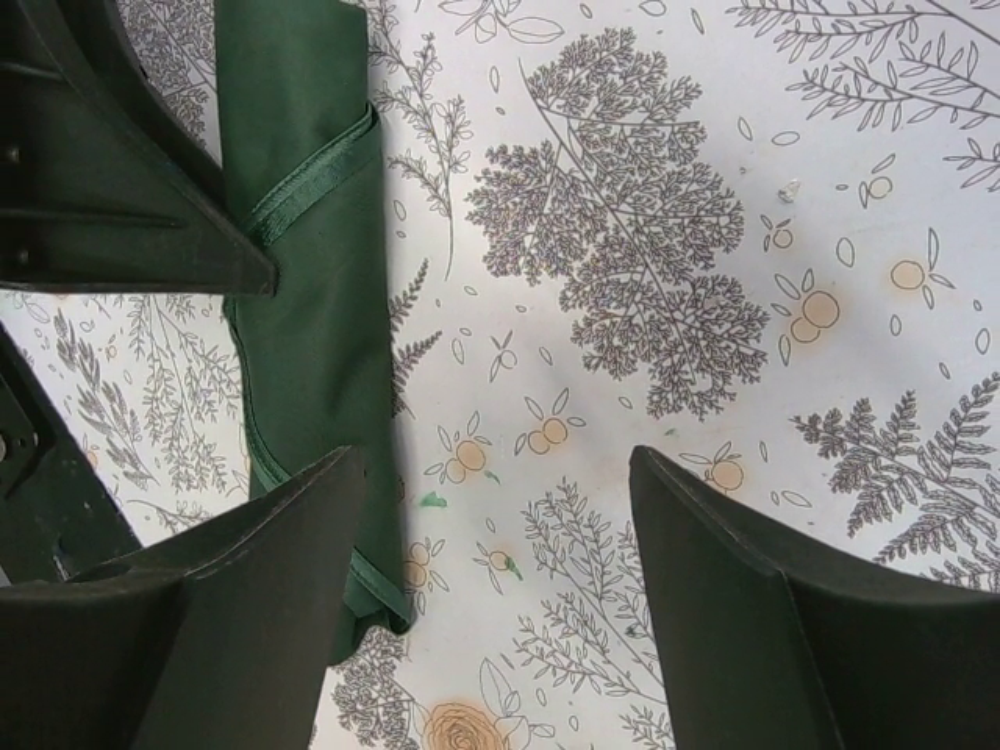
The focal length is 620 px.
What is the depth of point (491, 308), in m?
0.229
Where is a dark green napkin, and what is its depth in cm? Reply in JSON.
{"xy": [297, 117], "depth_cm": 21.3}
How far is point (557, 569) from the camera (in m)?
0.232
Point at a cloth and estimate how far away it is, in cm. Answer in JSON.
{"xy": [869, 272], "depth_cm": 17.9}
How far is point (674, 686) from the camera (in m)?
0.112
